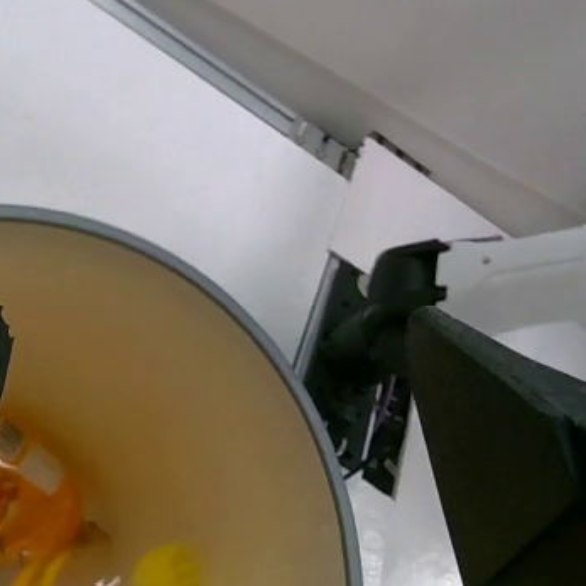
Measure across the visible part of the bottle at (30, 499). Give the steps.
Real span ≈ 6.5 cm
Edge pixels: (11, 564), (45, 451)
Apparent span = sqrt((45 - 11)^2 + (564 - 451)^2) = 118 px
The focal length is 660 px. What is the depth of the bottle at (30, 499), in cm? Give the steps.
Depth = focal length * real span / apparent span = 660 * 6.5 / 118 = 36.4 cm
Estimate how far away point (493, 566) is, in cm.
10.2
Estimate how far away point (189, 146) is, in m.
0.64
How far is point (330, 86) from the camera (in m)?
0.77
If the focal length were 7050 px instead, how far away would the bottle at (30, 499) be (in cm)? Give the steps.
Depth = focal length * real span / apparent span = 7050 * 6.5 / 118 = 388.3 cm
